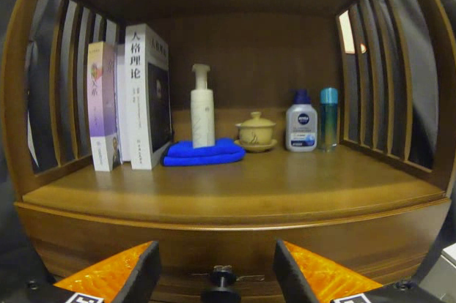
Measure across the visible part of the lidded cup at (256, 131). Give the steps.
Actual size ≈ 6.8 cm
Edge pixels: (238, 132), (274, 131)
Apparent size = √((274 - 238)² + (132 - 131)²) = 36 px
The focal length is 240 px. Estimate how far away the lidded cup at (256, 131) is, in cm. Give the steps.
Distance from the camera = focal length · actual size / apparent size = 240 · 6.8 / 36 = 45.3 cm
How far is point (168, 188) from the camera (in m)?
0.28
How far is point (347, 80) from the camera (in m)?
0.46
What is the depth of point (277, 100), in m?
0.52
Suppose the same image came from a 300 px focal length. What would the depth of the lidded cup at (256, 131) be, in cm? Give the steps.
Distance from the camera = focal length · actual size / apparent size = 300 · 6.8 / 36 = 56.7 cm
